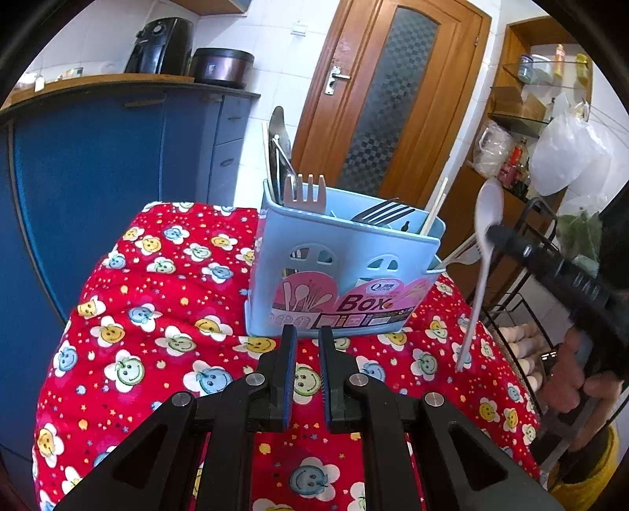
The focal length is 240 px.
Input: Tell me how far into the scene the red cloth @ x=165, y=315 sits, measured from the camera. Tell me briefly.
Output: The camera sees the red cloth @ x=165, y=315 at a depth of 0.215 metres.
Input: Tell me how far into the scene pixel x=432, y=403 sits, measured from the camera. Tell me briefly.
Output: From where the picture was taken, pixel x=432, y=403 is about 0.061 metres away.
Input: What's the distance to pixel x=442, y=126 from the camera position? Tell me briefly.
Output: The camera sees pixel x=442, y=126 at a depth of 1.059 metres.
Input: From the camera's point of view, how much farther is pixel x=385, y=198 than pixel x=490, y=119? Tell me briefly.
Output: In this image, pixel x=385, y=198 is behind pixel x=490, y=119 by roughly 0.553 metres.
Input: Please compute the straight-line distance between pixel x=414, y=135 and the red cloth @ x=165, y=315. Tell me briefly.
Output: The straight-line distance between pixel x=414, y=135 and the red cloth @ x=165, y=315 is 1.423 metres.
Input: does pixel x=441, y=135 sit further than 0.61 metres away from the lens
Output: Yes.
